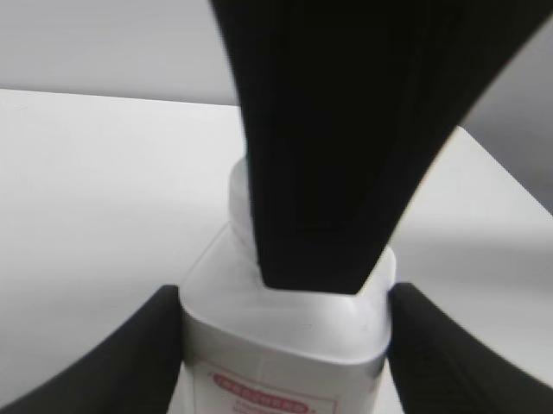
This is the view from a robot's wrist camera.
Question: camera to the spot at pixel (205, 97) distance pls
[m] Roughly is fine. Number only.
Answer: 0.53

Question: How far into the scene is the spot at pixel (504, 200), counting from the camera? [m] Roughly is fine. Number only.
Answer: 0.37

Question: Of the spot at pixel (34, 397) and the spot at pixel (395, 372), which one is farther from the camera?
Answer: spot at pixel (395, 372)

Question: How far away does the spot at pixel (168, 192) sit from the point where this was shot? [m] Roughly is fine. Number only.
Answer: 0.34

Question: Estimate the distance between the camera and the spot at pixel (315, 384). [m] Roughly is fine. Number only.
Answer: 0.10

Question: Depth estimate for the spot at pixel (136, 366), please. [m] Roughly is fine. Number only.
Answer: 0.09

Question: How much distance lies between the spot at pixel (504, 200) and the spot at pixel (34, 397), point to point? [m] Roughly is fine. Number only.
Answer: 0.38

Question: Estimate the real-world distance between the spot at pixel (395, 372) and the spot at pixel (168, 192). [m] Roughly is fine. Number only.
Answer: 0.26

